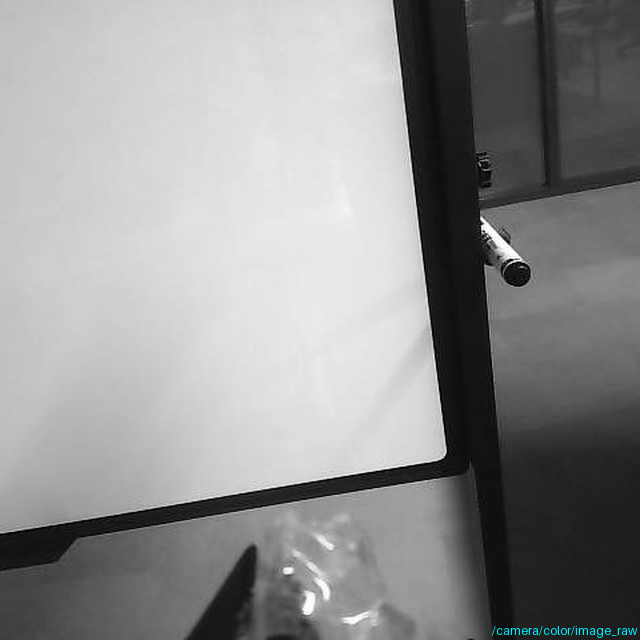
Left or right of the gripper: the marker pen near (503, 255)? Easy: right.
